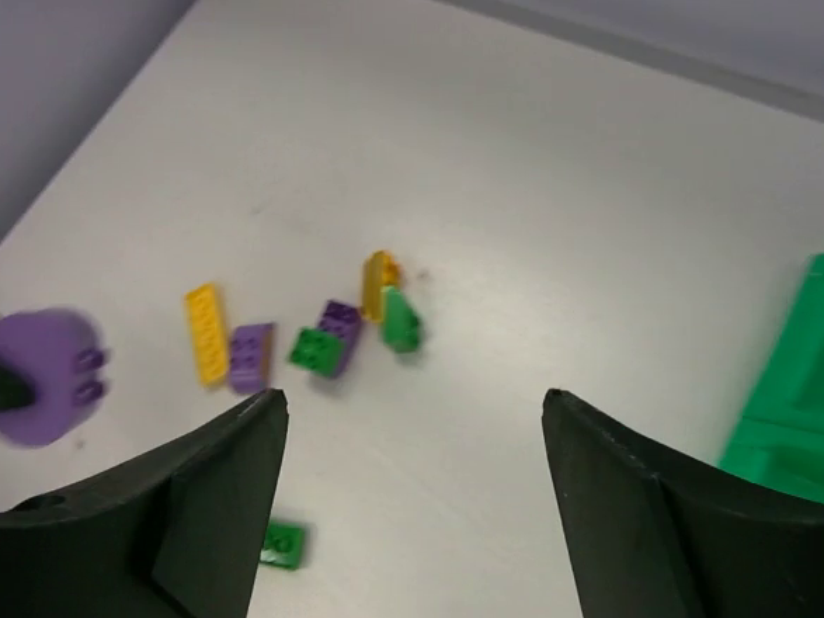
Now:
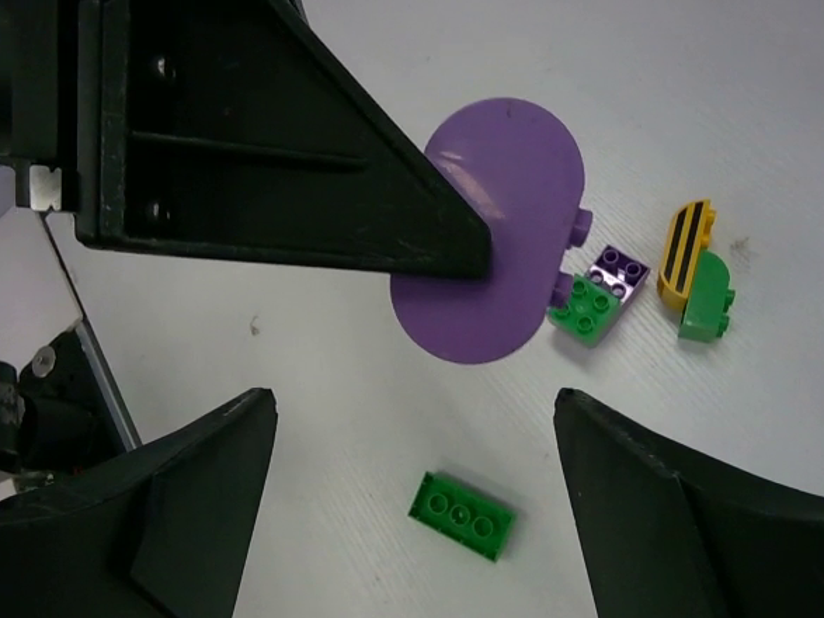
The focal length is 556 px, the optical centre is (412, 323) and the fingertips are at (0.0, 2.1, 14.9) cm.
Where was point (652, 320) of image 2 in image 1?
[374, 345]
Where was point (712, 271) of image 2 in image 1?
[393, 301]
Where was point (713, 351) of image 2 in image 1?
[419, 357]
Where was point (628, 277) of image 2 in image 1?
[345, 318]
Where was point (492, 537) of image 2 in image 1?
[287, 551]
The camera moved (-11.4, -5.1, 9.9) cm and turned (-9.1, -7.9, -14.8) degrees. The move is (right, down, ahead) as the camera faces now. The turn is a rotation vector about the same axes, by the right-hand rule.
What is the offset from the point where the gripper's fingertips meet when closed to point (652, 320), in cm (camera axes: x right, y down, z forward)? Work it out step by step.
In image 1: (374, 345)
Lens distortion: small
With the camera's turn undone = (374, 345) rotated by (9.1, 7.9, 14.8) degrees = (457, 257)
Disparity in x = 457 − 652 = -195 px
Pixels from centre = 457 − 412 = 45 px
Depth = (focal length × move right − pixels from centre × move ahead) / disparity = (556 × (-11.4) − 45 × 9.9) / (-195) = (-6338.4 − 445.5) / (-195) = -6783.9 / (-195) = 34.8 cm
Right of the camera = (x − centre x) × depth / focal length = (652 − 412) × 34.8 / 556 = 15.0 cm
Down from the camera = (y − centre y) × depth / focal length = (320 − 323) × 34.8 / 556 = -0.2 cm
Offset = (right, down, depth) − fingertips = (15.0, -0.2, 34.8) − (0.0, 2.1, 14.9) = (15.0, -2.3, 19.9) cm
Would closing now pinch that exact spot? no
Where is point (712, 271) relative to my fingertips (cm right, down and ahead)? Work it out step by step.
In image 1: (393, 301)
Lens distortion: small
With the camera's turn undone = (393, 301) rotated by (9.1, 7.9, 14.8) degrees = (488, 217)
Disparity in x = 488 − 712 = -224 px
Pixels from centre = 488 − 412 = 76 px
Depth = (focal length × move right − pixels from centre × move ahead) / disparity = (556 × (-11.4) − 76 × 9.9) / (-224) = (-6338.4 − 752.4) / (-224) = -7090.8 / (-224) = 31.7 cm
Right of the camera ≈ 17.3 cm
Down from the camera ≈ -3.0 cm
Offset = (right, down, depth) − fingertips = (17.3, -3.0, 31.7) − (0.0, 2.1, 14.9) = (17.3, -5.1, 16.8) cm
Would closing now pinch that exact spot? no
